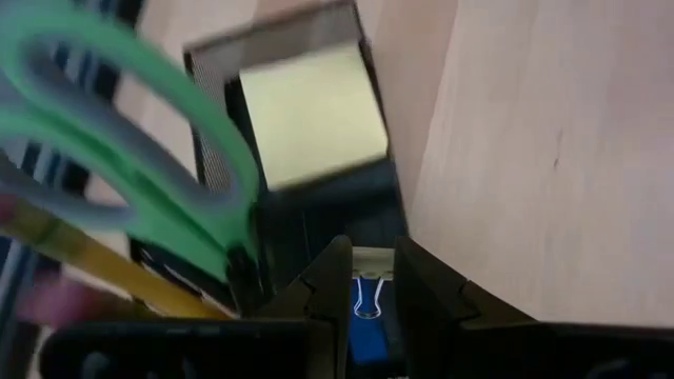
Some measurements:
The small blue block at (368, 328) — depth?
193 millimetres

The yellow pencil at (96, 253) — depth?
103 millimetres

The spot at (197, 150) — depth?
244 millimetres

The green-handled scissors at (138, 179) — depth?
100 millimetres

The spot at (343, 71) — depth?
216 millimetres

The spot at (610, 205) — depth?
190 millimetres

